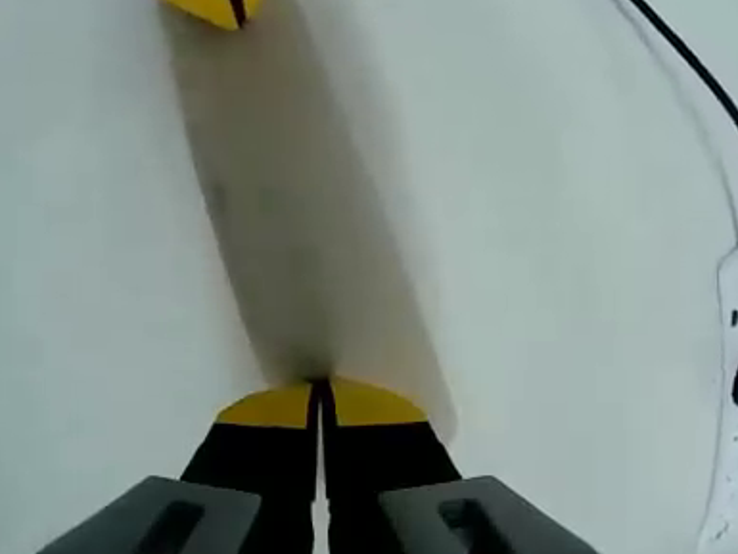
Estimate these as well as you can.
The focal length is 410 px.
Operator: How far away from the viewer does the point at (269, 416) sit (centimetres)? Just the number.
Robot: 9.3
Operator: What distance separates the point at (347, 229) from the point at (501, 194) (centimetres)? Just the number.
Robot: 6.5
Operator: i need the depth for the point at (200, 324)
Use centimetres. Just the number.
Robot: 14.9
Operator: Does the point at (436, 493) lie farther from the camera than the point at (347, 229)? Write 1 for yes and 0 for no.
Robot: 0
Operator: Need depth of the point at (485, 315) from the camera. Use centimetres. Just the number.
Robot: 16.0
Operator: Find the distance between the point at (66, 376) and the camera. Use centimetres. Just the number.
Robot: 14.5
Operator: I'd like the distance from the camera to the point at (501, 194). Use centimetres. Just the number.
Robot: 15.9
